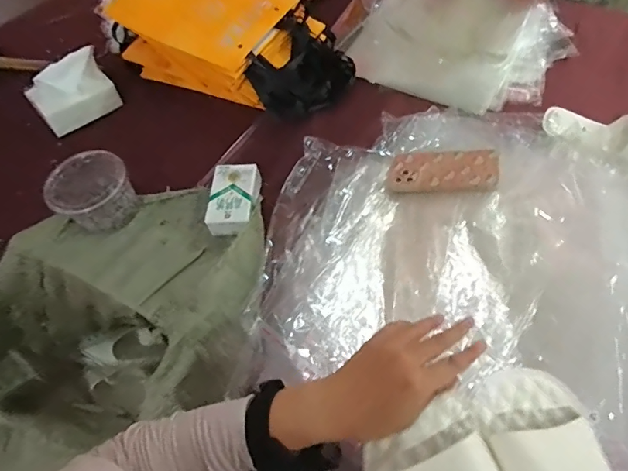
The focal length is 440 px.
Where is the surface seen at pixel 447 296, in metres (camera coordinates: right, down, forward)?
(0.158, 0.071, 0.501)

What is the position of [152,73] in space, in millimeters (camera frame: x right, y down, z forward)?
(-300, -303, 851)

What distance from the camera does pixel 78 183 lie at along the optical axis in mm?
689

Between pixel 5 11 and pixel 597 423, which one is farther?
pixel 5 11

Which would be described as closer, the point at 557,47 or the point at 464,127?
the point at 464,127

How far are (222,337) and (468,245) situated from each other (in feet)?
1.110

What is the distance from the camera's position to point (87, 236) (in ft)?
2.280

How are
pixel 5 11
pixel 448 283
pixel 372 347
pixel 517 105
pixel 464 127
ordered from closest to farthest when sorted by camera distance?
pixel 372 347
pixel 448 283
pixel 464 127
pixel 517 105
pixel 5 11

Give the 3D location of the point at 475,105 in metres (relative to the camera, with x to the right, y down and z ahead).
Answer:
(0.290, -0.232, 0.759)

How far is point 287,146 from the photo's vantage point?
76.7 centimetres

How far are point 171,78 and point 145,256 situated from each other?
36.3 centimetres

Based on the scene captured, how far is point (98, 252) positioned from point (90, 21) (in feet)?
2.008

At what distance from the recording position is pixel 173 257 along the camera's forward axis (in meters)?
0.657

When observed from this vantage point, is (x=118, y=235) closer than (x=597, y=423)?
No

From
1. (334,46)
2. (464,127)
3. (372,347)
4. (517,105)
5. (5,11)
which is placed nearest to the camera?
(372,347)

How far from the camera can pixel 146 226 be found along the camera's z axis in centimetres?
68.9

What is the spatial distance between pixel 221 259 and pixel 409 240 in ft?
0.837

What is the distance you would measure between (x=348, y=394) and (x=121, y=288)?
418mm

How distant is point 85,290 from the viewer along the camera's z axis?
682 mm

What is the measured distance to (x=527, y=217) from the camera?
20.75 inches

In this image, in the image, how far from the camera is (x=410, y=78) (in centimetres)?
81.6

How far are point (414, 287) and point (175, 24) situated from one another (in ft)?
1.992

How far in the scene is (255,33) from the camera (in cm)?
74.4
